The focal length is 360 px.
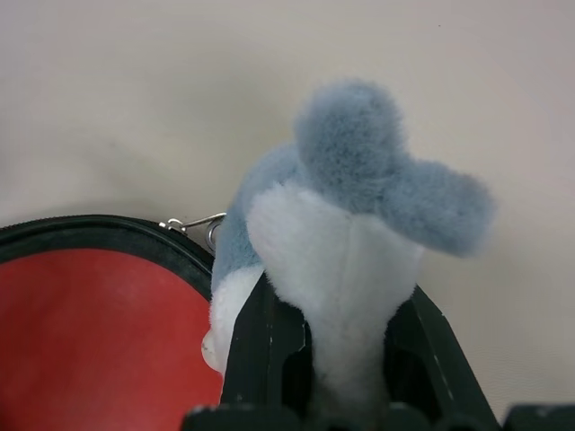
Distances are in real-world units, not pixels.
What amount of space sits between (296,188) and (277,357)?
28mm

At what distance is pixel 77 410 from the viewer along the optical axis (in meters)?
0.132

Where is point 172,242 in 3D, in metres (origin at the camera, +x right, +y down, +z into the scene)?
(-0.046, 0.011, 0.146)

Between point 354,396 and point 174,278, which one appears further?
point 174,278

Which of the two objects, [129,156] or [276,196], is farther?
[129,156]

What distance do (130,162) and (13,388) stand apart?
102 millimetres

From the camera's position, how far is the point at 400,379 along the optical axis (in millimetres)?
61

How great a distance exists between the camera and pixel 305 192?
0.061 metres

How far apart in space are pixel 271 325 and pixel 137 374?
9.8cm

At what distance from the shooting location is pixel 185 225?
15.6cm

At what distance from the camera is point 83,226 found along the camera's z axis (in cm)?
15.0

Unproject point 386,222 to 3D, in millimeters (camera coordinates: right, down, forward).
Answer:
(17, 1, 58)

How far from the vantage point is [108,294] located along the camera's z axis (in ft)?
0.438

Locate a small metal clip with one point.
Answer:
(193, 224)

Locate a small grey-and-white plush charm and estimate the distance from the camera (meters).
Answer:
[349, 206], 0.059 meters

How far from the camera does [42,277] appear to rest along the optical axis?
150 mm

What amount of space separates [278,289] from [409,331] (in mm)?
24

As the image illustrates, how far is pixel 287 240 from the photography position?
0.062 meters

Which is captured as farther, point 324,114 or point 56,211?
point 56,211
